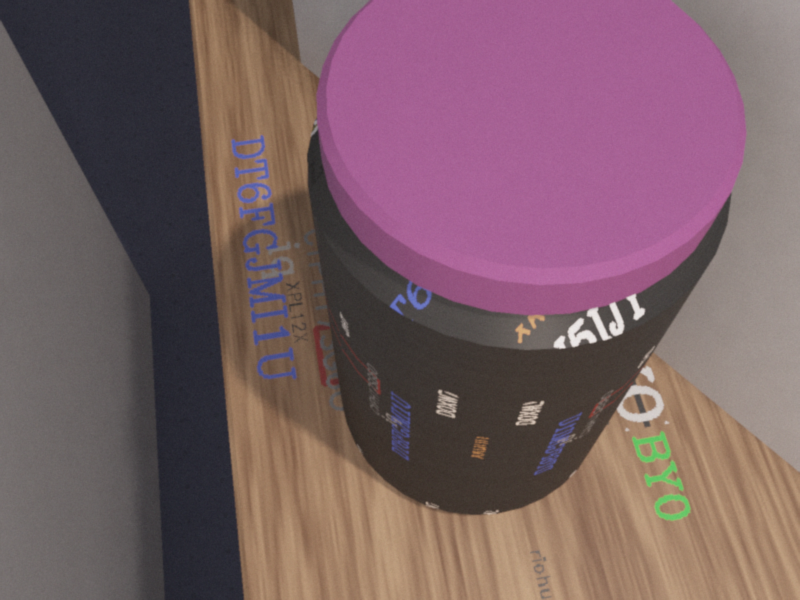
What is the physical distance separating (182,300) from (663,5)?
101.4 centimetres

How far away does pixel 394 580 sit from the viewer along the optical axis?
257 mm

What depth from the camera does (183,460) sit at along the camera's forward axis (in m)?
1.02

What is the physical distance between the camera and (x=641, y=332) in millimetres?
161

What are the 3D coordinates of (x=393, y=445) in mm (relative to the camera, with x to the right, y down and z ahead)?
(-2, 39, 228)

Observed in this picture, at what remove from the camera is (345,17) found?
30.5 cm

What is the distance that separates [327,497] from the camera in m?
0.27

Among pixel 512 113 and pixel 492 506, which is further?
pixel 492 506

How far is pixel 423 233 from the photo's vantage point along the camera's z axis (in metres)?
0.14

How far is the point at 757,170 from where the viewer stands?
0.671 ft

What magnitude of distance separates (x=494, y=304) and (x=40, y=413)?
1.923 ft

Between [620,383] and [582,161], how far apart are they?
0.200ft

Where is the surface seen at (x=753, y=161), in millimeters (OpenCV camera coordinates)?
(85, -33, 204)

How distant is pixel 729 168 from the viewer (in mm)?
148

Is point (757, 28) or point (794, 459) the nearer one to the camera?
point (757, 28)

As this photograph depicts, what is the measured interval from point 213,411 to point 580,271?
3.134 ft

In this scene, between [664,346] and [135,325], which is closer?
[664,346]
